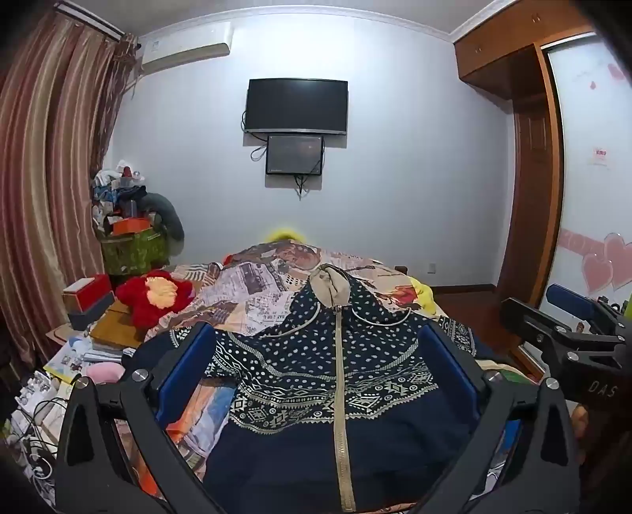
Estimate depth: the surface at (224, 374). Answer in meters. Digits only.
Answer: 0.45
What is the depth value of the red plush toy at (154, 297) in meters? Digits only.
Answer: 0.65
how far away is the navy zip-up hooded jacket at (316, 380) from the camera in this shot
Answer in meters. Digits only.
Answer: 0.41
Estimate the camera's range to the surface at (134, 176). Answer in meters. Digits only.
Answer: 1.39
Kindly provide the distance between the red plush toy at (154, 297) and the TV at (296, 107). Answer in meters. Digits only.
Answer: 1.54
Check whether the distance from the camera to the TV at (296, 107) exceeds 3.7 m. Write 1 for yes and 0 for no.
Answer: 0
